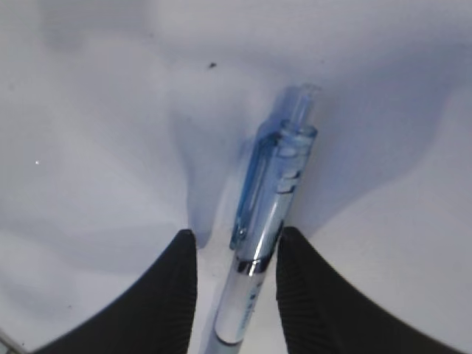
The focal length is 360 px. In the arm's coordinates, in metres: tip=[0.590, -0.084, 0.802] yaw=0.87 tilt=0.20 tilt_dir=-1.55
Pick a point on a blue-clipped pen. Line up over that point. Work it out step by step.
Blue-clipped pen: pixel (267, 213)
Where the gripper would land: (233, 238)
Offset right in the picture ~ 0.011 m
Offset up in the picture ~ 0.015 m
Picture right, in the arm's axes = (cos(yaw), sin(yaw)) = (cos(0.87), sin(0.87)) = (0.645, 0.764)
Picture up, in the arm's axes = (-sin(yaw), cos(yaw)) = (-0.764, 0.645)
Move = offset right * picture right + offset up * picture up = 0.011 * (0.645, 0.764) + 0.015 * (-0.764, 0.645) = (-0.004, 0.018) m
New position = tip + move = (0.590, -0.084) + (-0.004, 0.018) = (0.586, -0.066) m
Length of the move = sqrt((-0.004)**2 + 0.018**2) = 0.018 m
Lined up before the move (within 0.02 m)? 0.018 < 0.02, so yes
